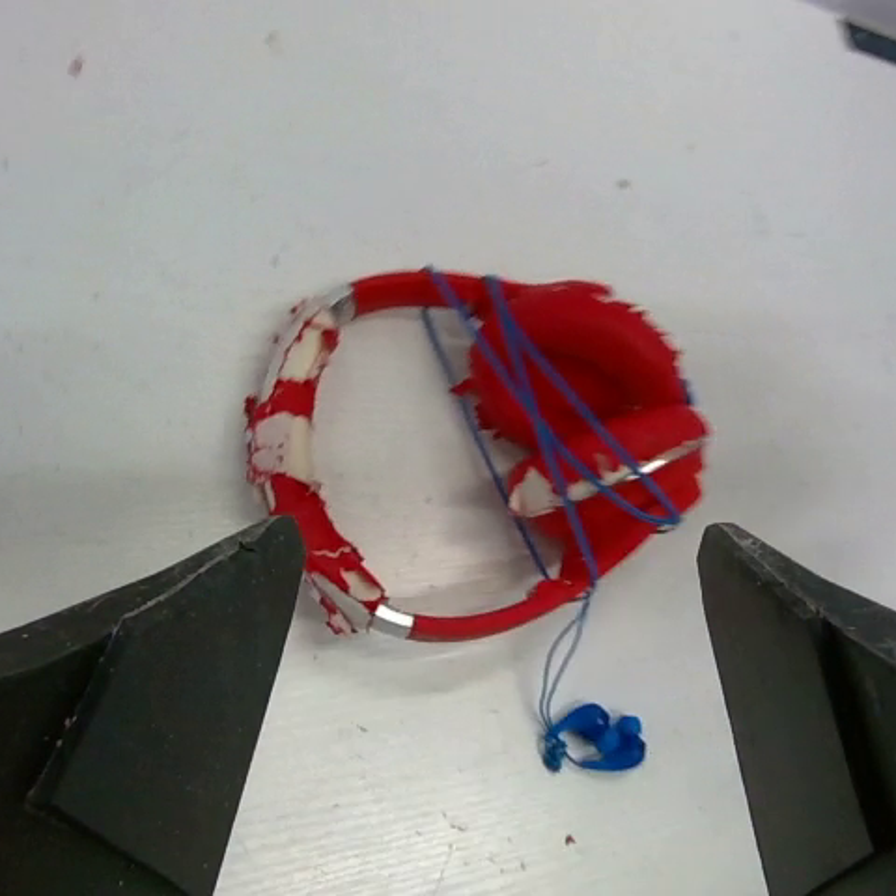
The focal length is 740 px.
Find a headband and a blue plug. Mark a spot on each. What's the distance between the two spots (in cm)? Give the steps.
Headband: pixel (482, 616), depth ≈ 28.9 cm
Blue plug: pixel (594, 742), depth ≈ 32.8 cm
Difference in the image plane ≈ 8.1 cm
Depth difference = 32.8 - 28.9 = 3.9 cm
Straight-line distance = √(difference in the image plane² + depth difference²) = √(8.1² + 3.9²) = 9.0 cm
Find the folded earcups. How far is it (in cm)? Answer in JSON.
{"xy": [594, 383], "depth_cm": 31.2}
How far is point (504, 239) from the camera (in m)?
0.39
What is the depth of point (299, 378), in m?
0.29
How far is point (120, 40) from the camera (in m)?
0.33
